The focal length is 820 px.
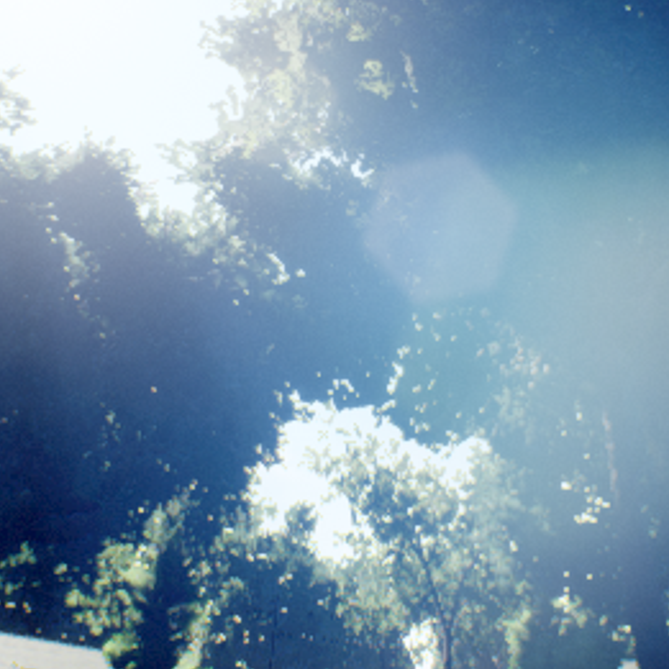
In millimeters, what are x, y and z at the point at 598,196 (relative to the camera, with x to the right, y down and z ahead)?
(7476, -4026, 22746)

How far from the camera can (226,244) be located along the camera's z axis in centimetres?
3589

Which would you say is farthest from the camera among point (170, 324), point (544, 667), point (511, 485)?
point (511, 485)

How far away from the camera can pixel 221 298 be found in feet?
112

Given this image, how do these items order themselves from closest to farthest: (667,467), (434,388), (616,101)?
(616,101) → (667,467) → (434,388)

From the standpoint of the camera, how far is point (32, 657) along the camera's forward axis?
61926 millimetres

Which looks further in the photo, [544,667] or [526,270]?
[526,270]

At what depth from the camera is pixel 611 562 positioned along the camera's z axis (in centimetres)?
3889

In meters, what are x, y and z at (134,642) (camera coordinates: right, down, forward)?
(-15.10, 22.19, 69.10)

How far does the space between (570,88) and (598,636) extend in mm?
16739

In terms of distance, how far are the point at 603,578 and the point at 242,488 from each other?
1736 centimetres

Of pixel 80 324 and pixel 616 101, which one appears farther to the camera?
pixel 80 324

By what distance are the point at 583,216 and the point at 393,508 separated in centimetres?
4266

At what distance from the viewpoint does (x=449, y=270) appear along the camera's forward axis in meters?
24.3

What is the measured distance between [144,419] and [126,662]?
1344 inches

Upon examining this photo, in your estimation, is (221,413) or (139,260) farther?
(221,413)

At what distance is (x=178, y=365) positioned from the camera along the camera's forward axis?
35.7 m

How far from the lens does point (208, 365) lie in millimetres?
37404

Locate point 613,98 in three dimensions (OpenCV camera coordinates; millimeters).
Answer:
(8050, -6836, 22539)

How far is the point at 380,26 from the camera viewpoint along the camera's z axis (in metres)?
24.9

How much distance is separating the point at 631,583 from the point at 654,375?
7.97m

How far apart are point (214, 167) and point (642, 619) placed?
21177 millimetres

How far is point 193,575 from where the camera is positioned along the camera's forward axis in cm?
7146
